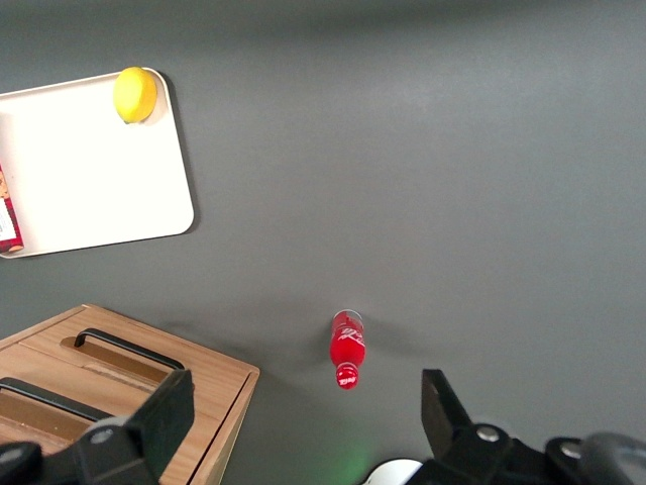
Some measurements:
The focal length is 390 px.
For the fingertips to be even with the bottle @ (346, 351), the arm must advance 0.373 m.
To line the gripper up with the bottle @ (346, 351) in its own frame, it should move 0.034 m right and 0.146 m down.
